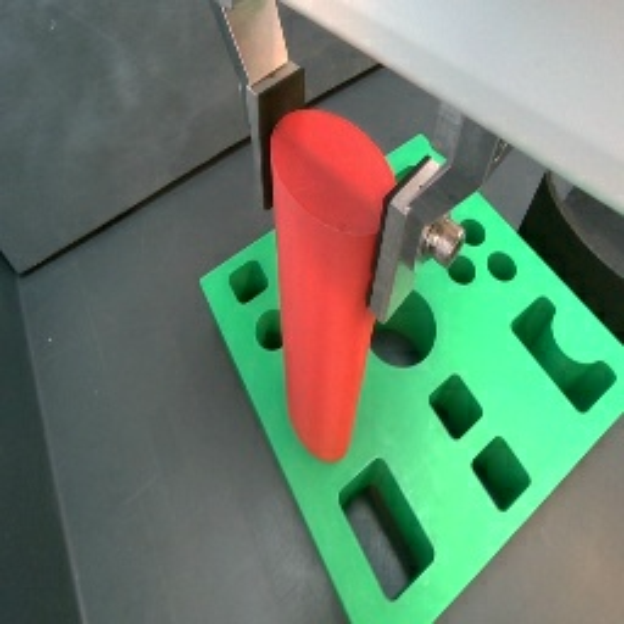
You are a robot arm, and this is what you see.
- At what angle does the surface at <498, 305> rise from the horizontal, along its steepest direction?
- 0°
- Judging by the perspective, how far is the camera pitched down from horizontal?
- 57°
